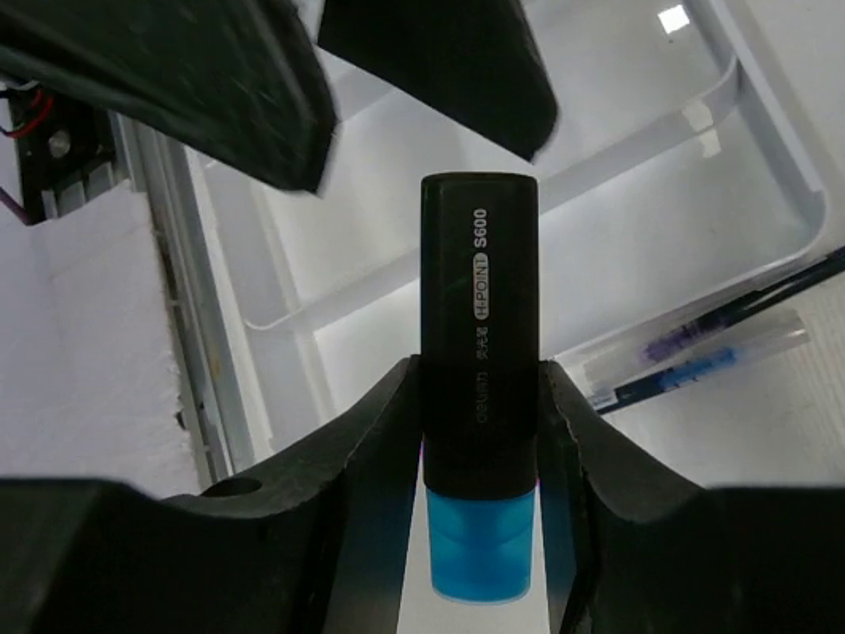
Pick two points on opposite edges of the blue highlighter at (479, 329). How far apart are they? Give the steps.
Actual span ≈ 10.1 cm
Edge pixels: (479, 173), (479, 603)
Span in pixels = 603 - 173 = 430 px
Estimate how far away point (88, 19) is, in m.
0.088
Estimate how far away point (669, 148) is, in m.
0.281
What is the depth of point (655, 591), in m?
0.039
